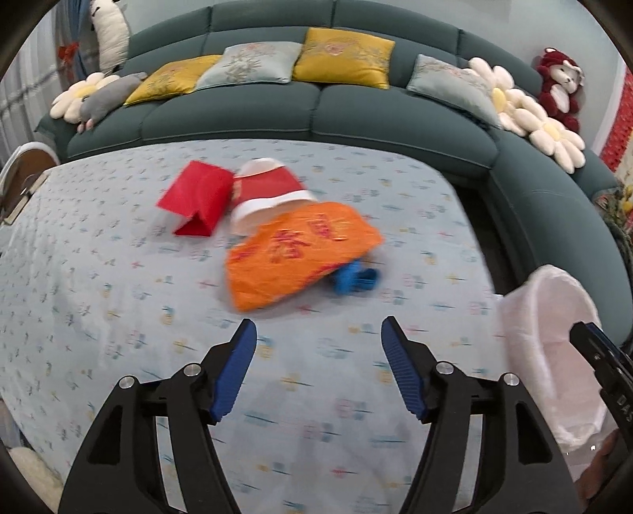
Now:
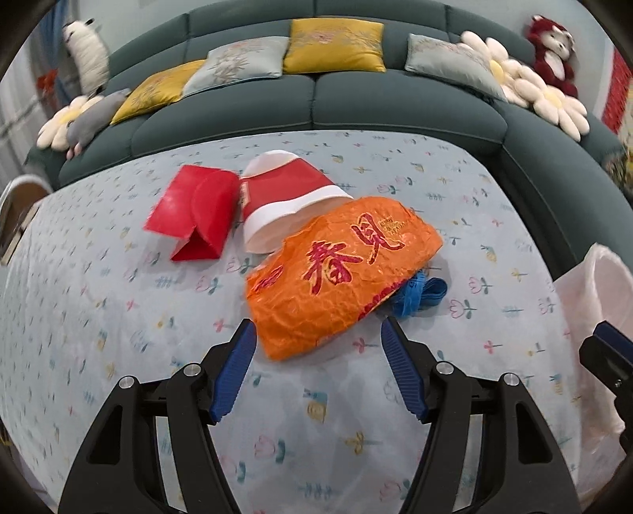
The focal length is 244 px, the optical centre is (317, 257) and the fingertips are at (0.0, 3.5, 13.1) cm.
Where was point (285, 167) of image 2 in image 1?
[270, 172]
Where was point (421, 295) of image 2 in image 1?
[355, 278]
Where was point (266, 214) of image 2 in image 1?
[250, 206]
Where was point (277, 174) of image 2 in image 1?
[263, 177]
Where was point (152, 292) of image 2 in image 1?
[155, 256]
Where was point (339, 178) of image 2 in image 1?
[314, 185]
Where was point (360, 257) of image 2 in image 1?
[311, 243]
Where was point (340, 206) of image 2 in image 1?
[305, 206]
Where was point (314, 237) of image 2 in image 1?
[281, 226]
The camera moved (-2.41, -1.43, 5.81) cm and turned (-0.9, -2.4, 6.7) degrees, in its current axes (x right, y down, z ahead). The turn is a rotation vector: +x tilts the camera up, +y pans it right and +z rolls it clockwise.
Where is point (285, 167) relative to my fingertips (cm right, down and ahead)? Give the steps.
Same point in image 1: (270, 172)
Lens distortion: too large to triangulate
Depth by eye ≈ 20.5 cm
Right of the camera ≈ -2.8 cm
Down from the camera ≈ -7.9 cm
Offset = (right, down, depth) − fingertips = (-2.8, -7.9, 20.5) − (0.0, 3.5, 13.1) = (-2.8, -11.4, 7.4) cm
If I closed now, would that point be between the fingertips? no
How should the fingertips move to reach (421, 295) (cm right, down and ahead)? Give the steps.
Same point in image 1: (355, 278)
Lens distortion: too large to triangulate
Depth by eye ≈ 14.6 cm
Right of the camera ≈ 6.7 cm
Down from the camera ≈ 2.5 cm
Offset = (right, down, depth) − fingertips = (6.7, 2.5, 14.6) − (0.0, 3.5, 13.1) = (6.7, -1.0, 1.5) cm
If I closed now, would that point be between the fingertips? no
